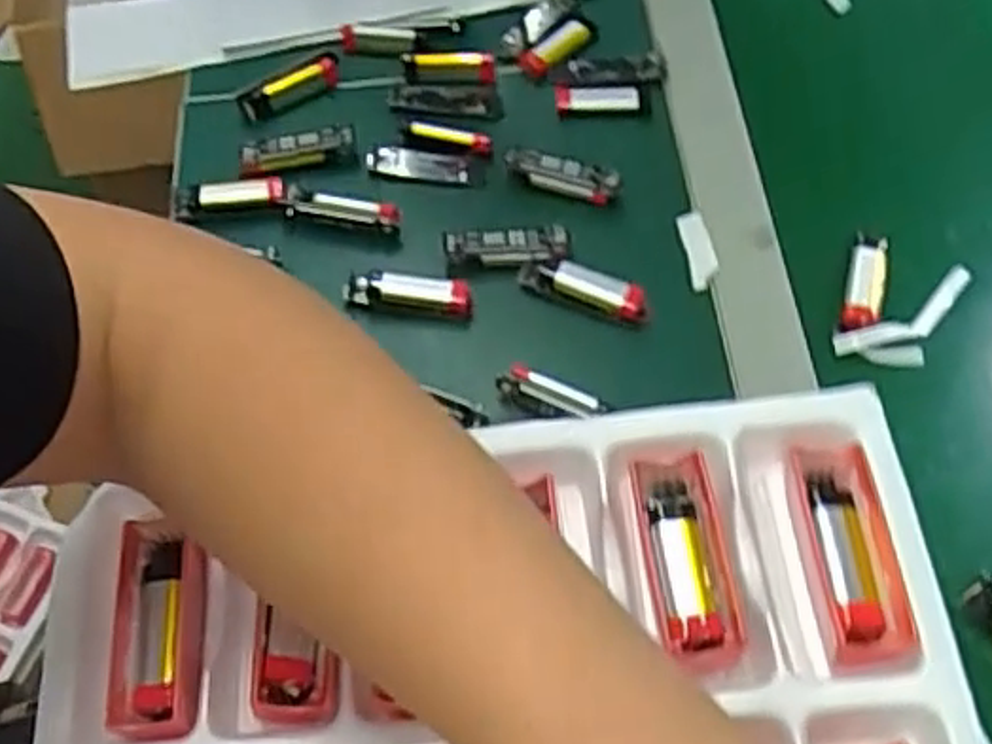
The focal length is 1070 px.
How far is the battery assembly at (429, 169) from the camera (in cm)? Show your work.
Edges: (364, 161), (479, 173)
True span: about 6.6 cm
Apparent span = sqrt((479 - 364)^2 + (173 - 161)^2) = 116 px
Depth = focal length * true span / apparent span = 1070 * 6.6 / 116 = 60.9 cm
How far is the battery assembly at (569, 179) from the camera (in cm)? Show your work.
Edges: (506, 162), (620, 192)
True span: about 6.6 cm
Apparent span = sqrt((620 - 506)^2 + (192 - 162)^2) = 118 px
Depth = focal length * true span / apparent span = 1070 * 6.6 / 118 = 59.8 cm
